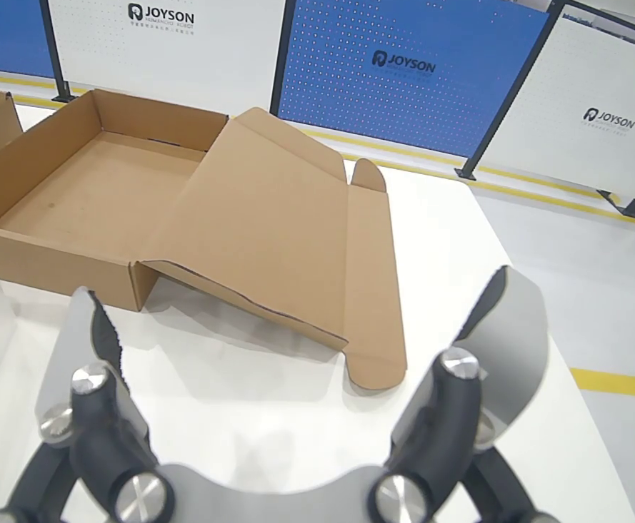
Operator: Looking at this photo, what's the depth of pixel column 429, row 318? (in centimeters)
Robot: ~39.3 cm
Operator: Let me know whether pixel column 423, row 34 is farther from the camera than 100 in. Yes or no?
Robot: no
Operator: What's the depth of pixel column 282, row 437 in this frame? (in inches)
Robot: ~10.4 in
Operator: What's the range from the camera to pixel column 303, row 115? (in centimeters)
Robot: ~239.7 cm
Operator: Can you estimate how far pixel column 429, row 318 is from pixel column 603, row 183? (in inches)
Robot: ~123.3 in
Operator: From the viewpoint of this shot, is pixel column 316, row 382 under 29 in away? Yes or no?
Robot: yes
